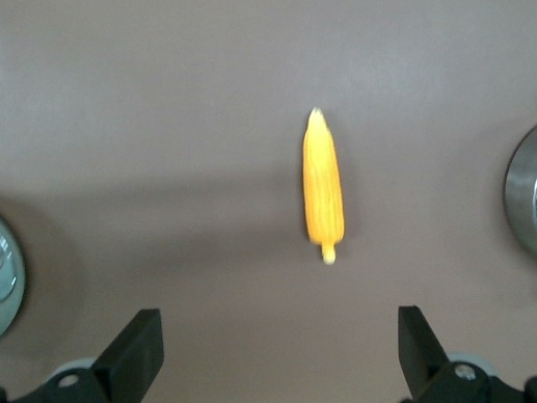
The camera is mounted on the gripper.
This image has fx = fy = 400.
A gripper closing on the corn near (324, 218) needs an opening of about 1.9 in.
